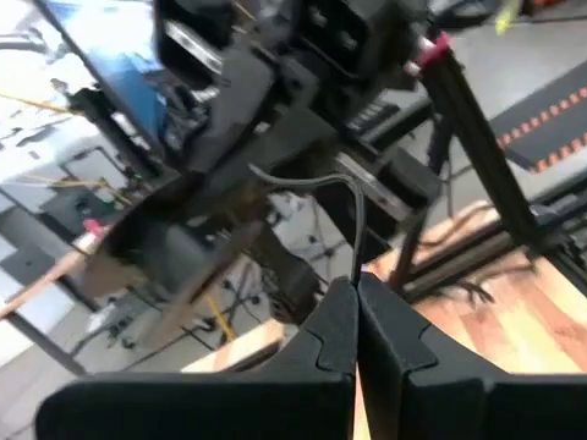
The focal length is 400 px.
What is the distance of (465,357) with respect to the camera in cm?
5.9

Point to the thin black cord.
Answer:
(358,214)

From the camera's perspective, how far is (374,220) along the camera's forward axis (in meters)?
0.228

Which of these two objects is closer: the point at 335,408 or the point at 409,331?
the point at 335,408

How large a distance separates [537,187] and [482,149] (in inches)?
63.06

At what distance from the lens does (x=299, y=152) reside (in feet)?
0.620

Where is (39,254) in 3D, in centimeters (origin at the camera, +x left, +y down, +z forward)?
(184.7, 25.5, 301.2)

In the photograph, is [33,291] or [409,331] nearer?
[409,331]

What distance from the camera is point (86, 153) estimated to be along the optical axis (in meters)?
4.327

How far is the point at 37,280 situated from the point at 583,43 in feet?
14.304

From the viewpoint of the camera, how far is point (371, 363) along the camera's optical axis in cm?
8.4

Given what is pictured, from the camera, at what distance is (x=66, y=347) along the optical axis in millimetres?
3317

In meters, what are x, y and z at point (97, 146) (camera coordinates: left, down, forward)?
(2.114, -0.800, 4.439)

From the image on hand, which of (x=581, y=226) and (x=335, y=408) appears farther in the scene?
(x=581, y=226)

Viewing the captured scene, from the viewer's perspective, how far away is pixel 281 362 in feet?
0.197

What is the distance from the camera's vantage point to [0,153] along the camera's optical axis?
14.691 feet

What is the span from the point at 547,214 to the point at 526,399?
617mm

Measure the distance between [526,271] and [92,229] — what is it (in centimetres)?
286.2
